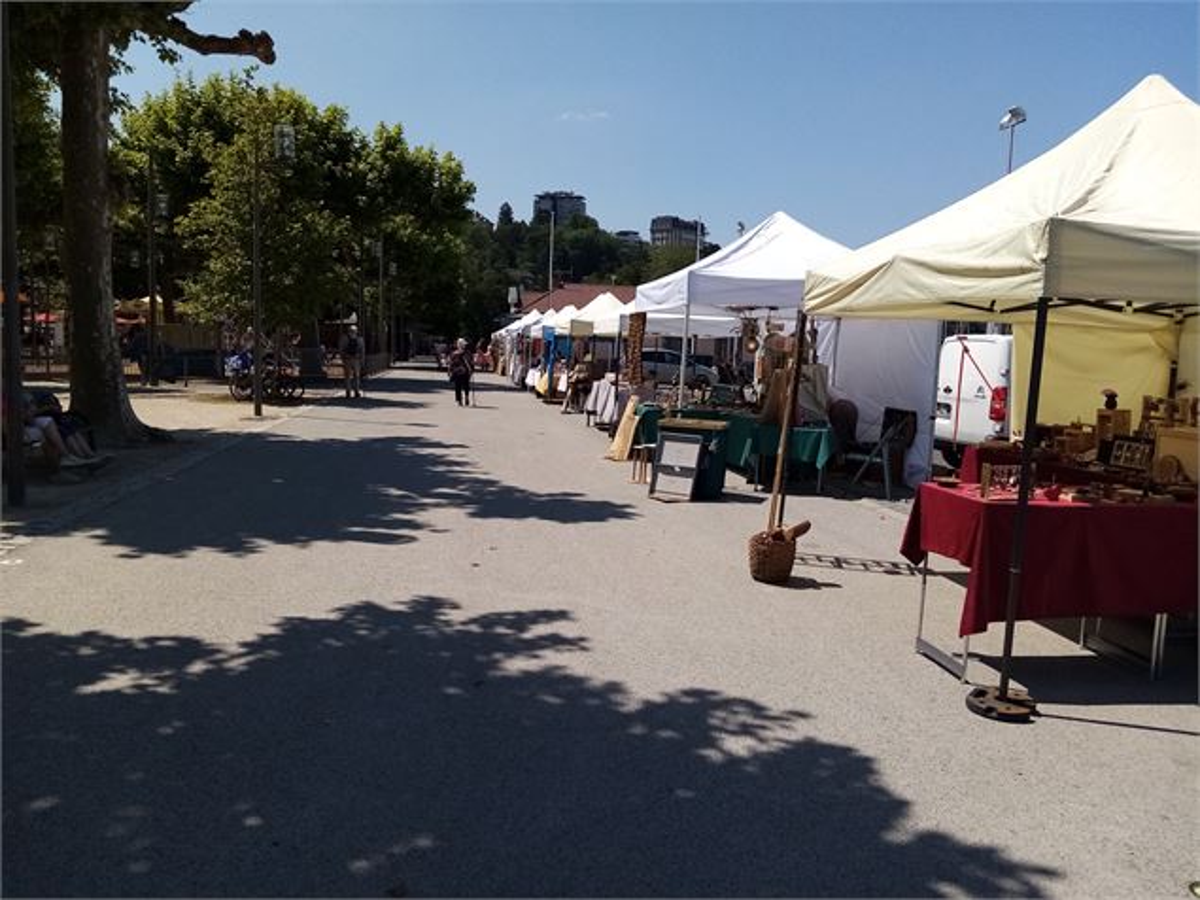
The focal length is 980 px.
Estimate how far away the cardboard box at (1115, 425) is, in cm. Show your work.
Endpoints: (1095, 424), (1132, 424)
Physical span ~ 28.7 cm
Span in pixels = 1132 - 1095 = 37 px
Distance from the camera = focal length * physical span / span in pixels = 980 * 28.7 / 37 = 760.2 cm
